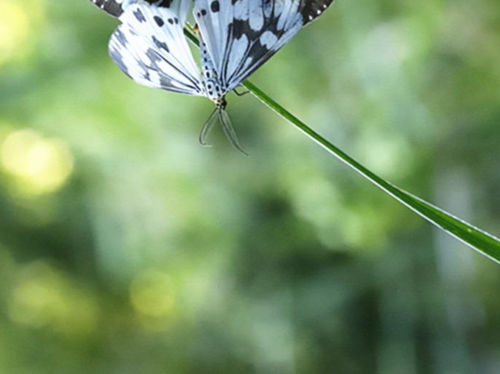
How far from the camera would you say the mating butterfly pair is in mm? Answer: 227 mm
